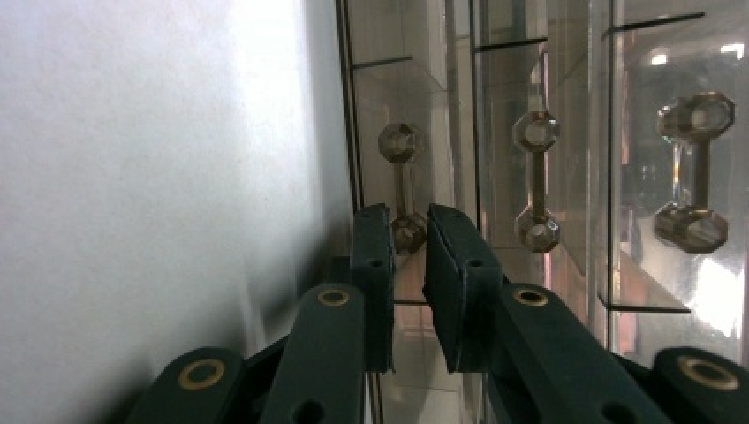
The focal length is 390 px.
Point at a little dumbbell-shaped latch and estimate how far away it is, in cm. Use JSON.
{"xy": [695, 119], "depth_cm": 8.1}
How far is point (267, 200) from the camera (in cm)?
7.8
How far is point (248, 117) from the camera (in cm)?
7.3
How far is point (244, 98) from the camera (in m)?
0.07
